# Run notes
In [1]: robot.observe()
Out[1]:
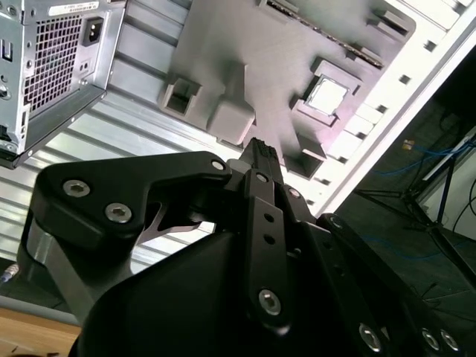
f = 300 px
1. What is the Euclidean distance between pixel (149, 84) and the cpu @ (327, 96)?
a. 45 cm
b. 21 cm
b
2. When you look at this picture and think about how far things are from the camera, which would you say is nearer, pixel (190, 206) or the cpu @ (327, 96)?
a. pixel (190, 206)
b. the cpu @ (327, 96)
a
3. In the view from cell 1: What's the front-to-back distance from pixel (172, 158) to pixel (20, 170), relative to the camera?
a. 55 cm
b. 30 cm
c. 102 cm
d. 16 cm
b
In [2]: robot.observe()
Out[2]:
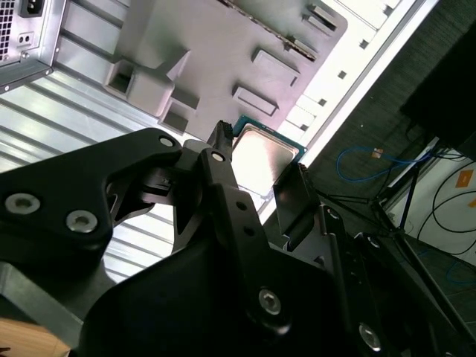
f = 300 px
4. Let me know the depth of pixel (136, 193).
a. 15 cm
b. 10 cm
b
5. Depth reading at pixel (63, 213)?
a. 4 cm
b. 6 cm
b
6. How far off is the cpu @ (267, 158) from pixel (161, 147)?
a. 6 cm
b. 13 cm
a
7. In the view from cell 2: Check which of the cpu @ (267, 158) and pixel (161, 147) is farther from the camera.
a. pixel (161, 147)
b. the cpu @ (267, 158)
b
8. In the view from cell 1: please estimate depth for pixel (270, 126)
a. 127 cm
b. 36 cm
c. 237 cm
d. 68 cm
b
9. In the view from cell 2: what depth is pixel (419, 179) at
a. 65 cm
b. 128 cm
b
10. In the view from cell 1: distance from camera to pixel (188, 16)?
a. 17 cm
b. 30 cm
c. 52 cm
b
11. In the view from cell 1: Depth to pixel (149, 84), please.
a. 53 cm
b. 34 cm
b
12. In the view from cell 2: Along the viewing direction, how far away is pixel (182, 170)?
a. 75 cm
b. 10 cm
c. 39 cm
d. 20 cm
b
